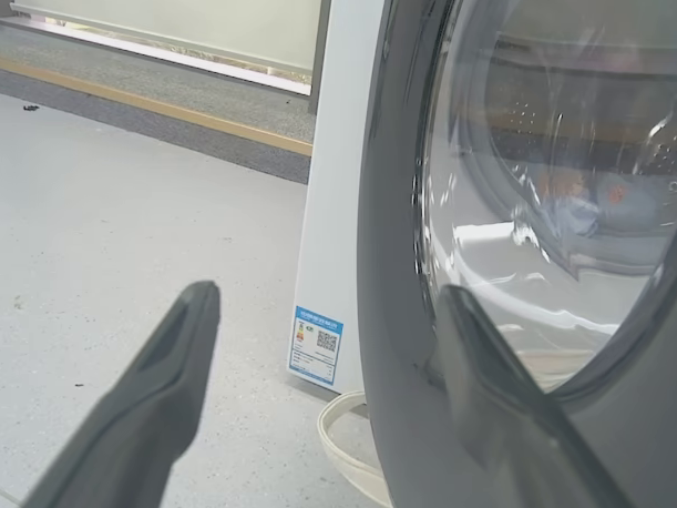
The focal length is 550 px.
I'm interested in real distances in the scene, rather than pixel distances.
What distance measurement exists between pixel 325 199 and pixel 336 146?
0.07 metres

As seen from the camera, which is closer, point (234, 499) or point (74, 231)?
point (234, 499)

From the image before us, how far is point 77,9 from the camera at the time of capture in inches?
76.85

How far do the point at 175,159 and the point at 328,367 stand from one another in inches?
36.36

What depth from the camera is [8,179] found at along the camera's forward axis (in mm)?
1262

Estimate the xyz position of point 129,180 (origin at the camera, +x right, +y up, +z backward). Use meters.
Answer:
(-0.509, 0.178, -1.326)

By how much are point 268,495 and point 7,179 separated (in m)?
1.03

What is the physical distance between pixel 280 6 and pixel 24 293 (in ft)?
3.97

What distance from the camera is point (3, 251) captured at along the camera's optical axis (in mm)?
1015

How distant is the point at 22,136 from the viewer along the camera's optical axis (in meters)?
1.48

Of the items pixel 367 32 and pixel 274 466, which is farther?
pixel 274 466

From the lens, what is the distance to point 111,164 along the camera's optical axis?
139.4 cm

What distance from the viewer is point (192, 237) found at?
1.13 meters

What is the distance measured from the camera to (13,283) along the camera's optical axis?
94.0 centimetres

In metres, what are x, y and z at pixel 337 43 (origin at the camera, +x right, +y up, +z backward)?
(-0.001, 0.203, -0.523)

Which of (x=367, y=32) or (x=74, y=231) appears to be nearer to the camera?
(x=367, y=32)

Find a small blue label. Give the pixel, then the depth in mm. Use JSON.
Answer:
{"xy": [316, 344], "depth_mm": 745}

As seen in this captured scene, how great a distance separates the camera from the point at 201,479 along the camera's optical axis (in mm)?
658
